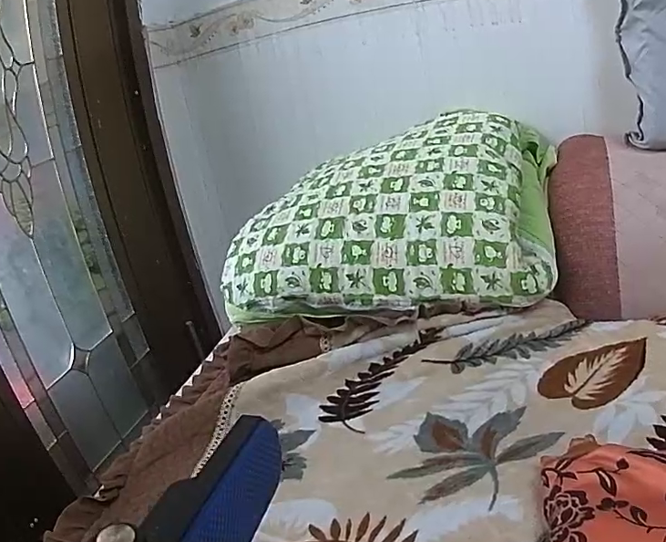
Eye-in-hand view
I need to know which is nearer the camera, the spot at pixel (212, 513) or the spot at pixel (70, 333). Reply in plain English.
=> The spot at pixel (212, 513) is closer to the camera.
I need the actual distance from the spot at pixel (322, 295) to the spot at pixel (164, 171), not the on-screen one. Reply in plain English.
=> It's about 638 millimeters.
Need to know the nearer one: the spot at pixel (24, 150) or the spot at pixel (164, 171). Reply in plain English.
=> The spot at pixel (24, 150), I think.
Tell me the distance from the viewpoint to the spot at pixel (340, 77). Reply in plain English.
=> I'd estimate 1120 millimeters.
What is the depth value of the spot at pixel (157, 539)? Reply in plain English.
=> That's 82 millimeters.
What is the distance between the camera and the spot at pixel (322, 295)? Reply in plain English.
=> It's roughly 819 millimeters from the lens.
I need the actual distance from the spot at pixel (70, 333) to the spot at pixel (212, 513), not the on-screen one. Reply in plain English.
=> Roughly 1071 millimeters in a straight line.
